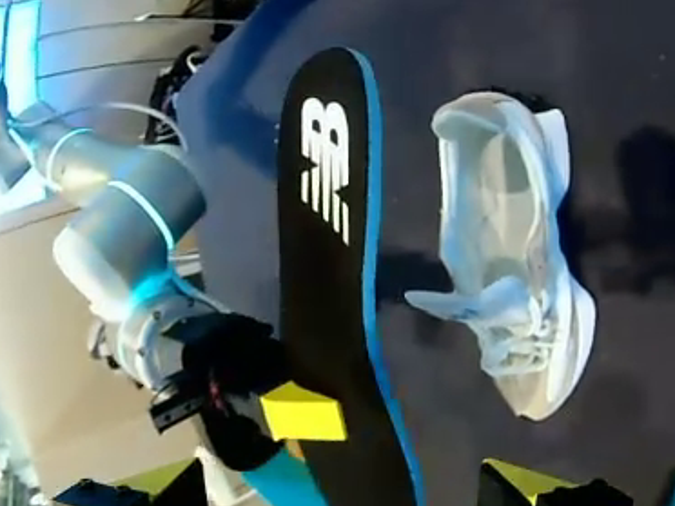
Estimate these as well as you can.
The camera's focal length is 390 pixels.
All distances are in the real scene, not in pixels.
[INFO] pixel (78, 441) → pixel (320, 162) length: 110 in.
[INFO] distance camera to pixel (78, 441): 76 in.
[INFO] pixel (599, 46) camera distance: 9 in.
[INFO] depth reading for pixel (113, 66): 66 in.
